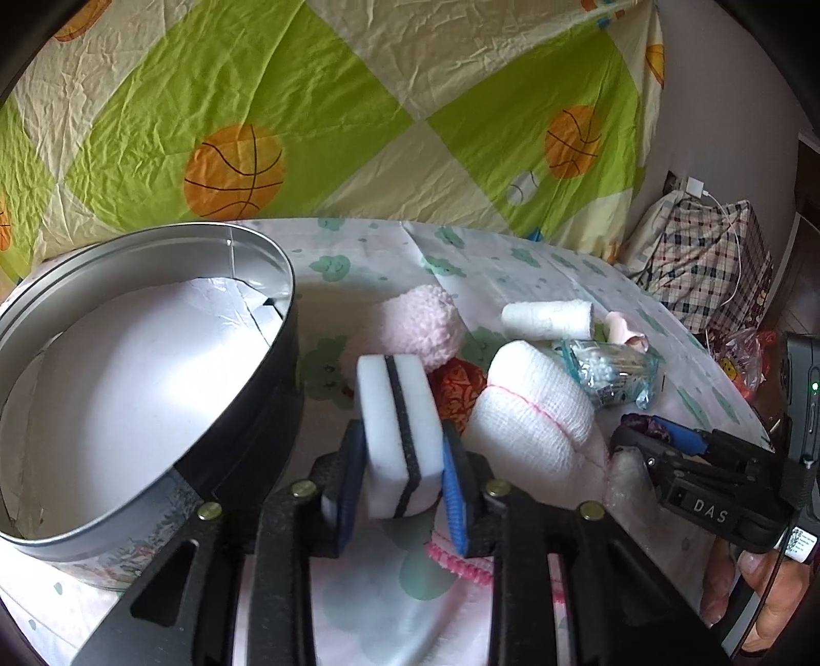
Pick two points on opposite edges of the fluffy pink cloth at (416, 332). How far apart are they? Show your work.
Physical span: about 7.2 cm
Endpoints: (341, 365), (458, 314)
Span in pixels = sqrt((458 - 341)^2 + (365 - 314)^2) = 128 px
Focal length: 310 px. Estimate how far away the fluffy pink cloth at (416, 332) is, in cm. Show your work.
Depth = focal length * physical span / span in pixels = 310 * 7.2 / 128 = 17.4 cm
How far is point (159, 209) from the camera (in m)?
0.313
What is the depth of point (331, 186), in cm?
39.5
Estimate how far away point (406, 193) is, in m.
0.437
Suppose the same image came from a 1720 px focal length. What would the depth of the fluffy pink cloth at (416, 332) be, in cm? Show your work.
Depth = focal length * physical span / span in pixels = 1720 * 7.2 / 128 = 96.8 cm
